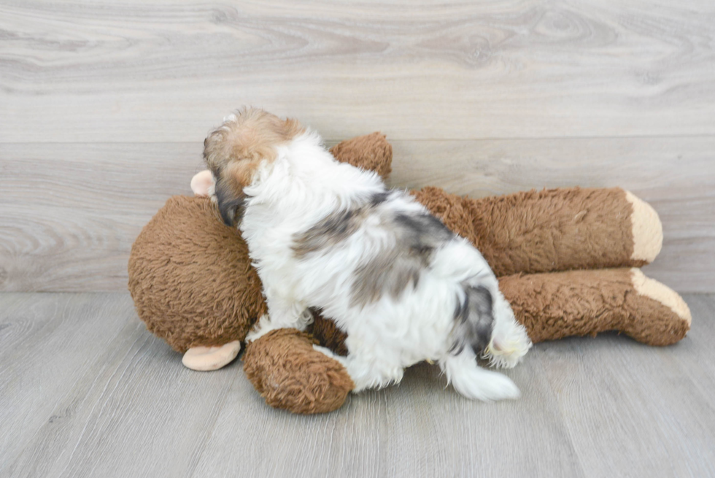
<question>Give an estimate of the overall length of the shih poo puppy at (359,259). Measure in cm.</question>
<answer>32.2 centimetres</answer>
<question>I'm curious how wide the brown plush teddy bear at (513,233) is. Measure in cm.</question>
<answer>24.0 centimetres</answer>
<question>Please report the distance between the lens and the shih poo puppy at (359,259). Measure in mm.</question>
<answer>571 millimetres</answer>
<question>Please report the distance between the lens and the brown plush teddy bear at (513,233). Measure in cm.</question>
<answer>68.5 centimetres</answer>
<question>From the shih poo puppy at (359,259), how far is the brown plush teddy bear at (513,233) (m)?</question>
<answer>0.186 metres</answer>
